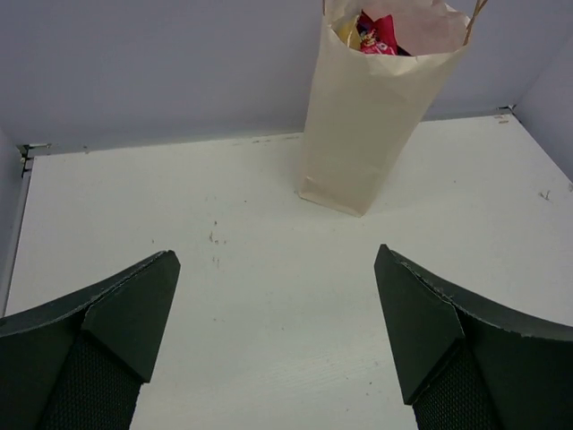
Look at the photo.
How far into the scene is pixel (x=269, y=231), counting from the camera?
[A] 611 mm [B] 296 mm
[A] 611 mm
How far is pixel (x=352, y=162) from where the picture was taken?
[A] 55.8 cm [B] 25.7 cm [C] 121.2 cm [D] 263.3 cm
[A] 55.8 cm
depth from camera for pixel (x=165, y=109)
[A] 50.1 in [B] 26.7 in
[B] 26.7 in
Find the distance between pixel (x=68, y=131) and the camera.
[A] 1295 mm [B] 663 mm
[B] 663 mm
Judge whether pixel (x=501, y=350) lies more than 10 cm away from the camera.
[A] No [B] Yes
[A] No
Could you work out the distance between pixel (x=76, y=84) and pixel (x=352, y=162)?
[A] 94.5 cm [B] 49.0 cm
[B] 49.0 cm
